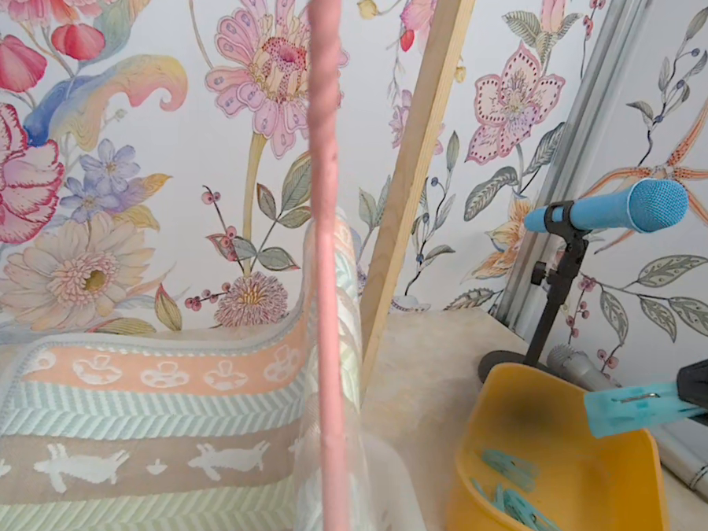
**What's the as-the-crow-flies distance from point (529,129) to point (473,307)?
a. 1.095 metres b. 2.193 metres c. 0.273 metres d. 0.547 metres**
c

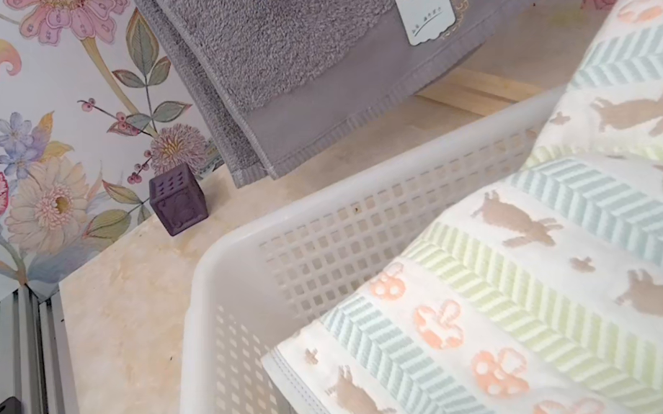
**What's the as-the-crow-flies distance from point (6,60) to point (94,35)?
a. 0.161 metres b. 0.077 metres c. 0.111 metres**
c

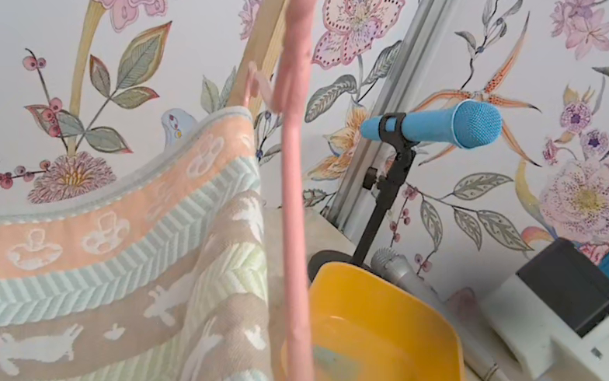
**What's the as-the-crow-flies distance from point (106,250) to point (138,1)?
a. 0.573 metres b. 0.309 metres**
b

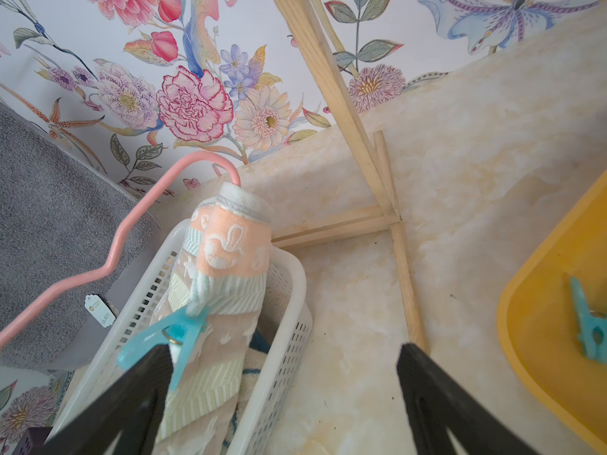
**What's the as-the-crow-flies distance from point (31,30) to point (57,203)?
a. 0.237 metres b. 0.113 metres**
a

